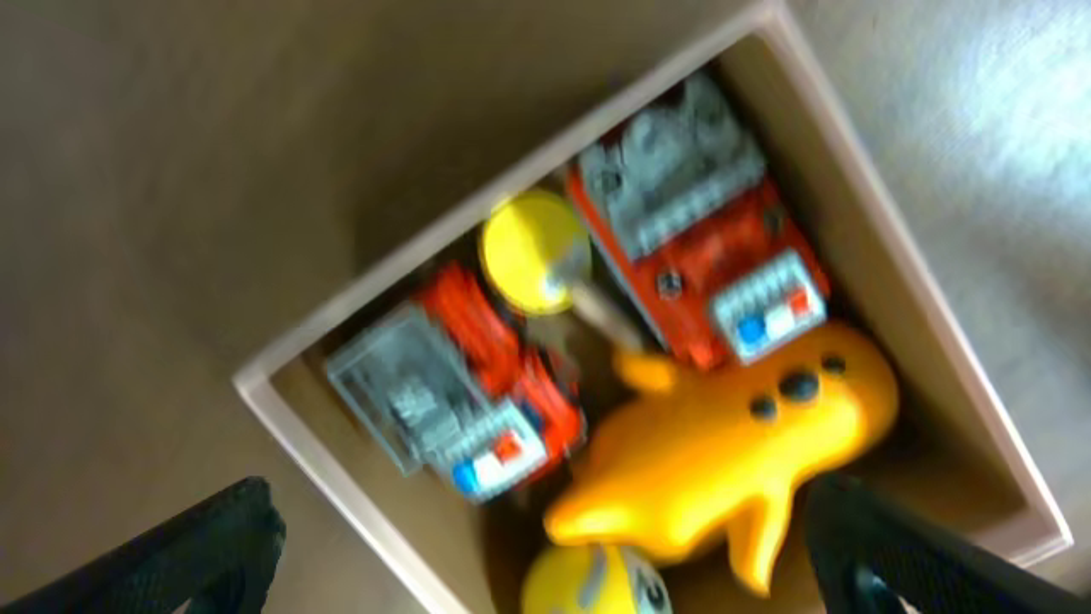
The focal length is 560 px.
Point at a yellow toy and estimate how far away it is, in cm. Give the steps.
Location: (592, 579)
Endpoints: (527, 579), (660, 579)
Size in the image = 660 − 527 = 133 px
Real size ≈ 5.3 cm
Depth = focal length × real size / size in the image = 560 × 5.3 / 133 = 22.3 cm
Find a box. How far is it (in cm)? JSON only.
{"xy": [952, 468], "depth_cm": 20.2}
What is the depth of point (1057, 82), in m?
0.230
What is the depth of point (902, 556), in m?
0.070
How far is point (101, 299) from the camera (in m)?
0.274
